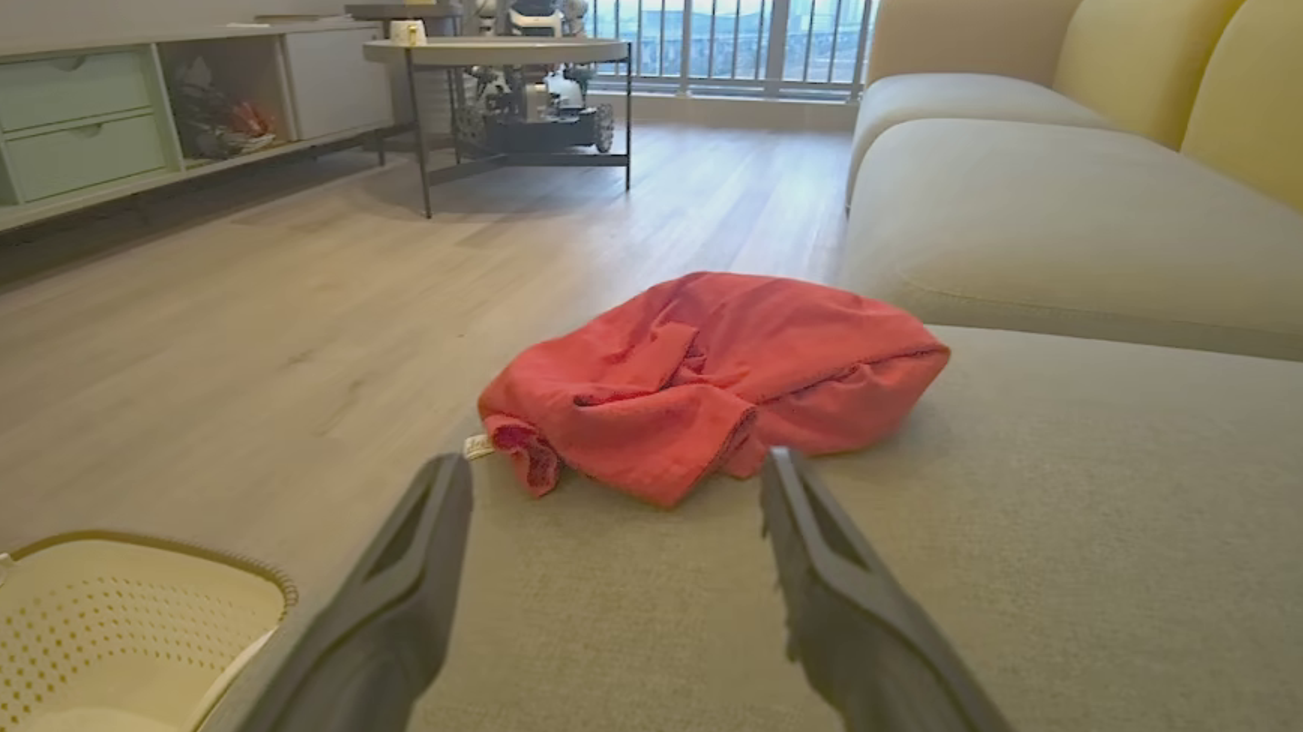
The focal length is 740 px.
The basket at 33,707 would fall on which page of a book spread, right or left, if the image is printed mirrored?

Right.

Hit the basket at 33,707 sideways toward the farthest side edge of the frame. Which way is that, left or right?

Right.

